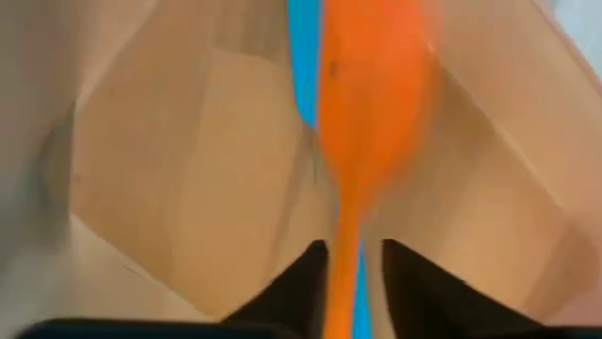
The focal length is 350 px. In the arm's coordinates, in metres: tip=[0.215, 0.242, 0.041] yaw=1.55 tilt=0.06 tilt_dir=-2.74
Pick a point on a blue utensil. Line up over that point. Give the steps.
Blue utensil: at (302, 42)
Going straight down, the gripper lands at: (349, 200)
Error right in the picture ≈ -0.020 m
Error up in the picture ≈ 0.067 m
Picture right, in the arm's axes = (cos(yaw), sin(yaw)) = (cos(1.55), sin(1.55)) = (0.021, 1.000)
Picture up, in the arm's axes = (-sin(yaw), cos(yaw)) = (-1.000, 0.021)
Move = error right × picture right + error up × picture up = -0.020 × (0.021, 1.000) + 0.067 × (-1.000, 0.021) = (-0.067, -0.019) m
Goal = tip + move = (0.215, 0.242) + (-0.067, -0.019) = (0.148, 0.223) m
Distance to move = √((-0.067)² + (-0.019)²) = 0.070 m
Lined up before moving (within 0.02 m)? 0.070 ≥ 0.02, so no
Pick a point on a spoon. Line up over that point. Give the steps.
Spoon: at (372, 96)
Going straight down, the gripper lands at: (349, 200)
Error right in the picture ≈ 0.008 m
Error up in the picture ≈ 0.046 m
Picture right, in the arm's axes = (cos(yaw), sin(yaw)) = (cos(1.55), sin(1.55)) = (0.021, 1.000)
Picture up, in the arm's axes = (-sin(yaw), cos(yaw)) = (-1.000, 0.021)
Move = error right × picture right + error up × picture up = 0.008 × (0.021, 1.000) + 0.046 × (-1.000, 0.021) = (-0.046, 0.009) m
Goal = tip + move = (0.215, 0.242) + (-0.046, 0.009) = (0.169, 0.251) m
Distance to move = √((-0.046)² + 0.009²) = 0.047 m
Lined up before moving (within 0.02 m)? 0.047 ≥ 0.02, so no
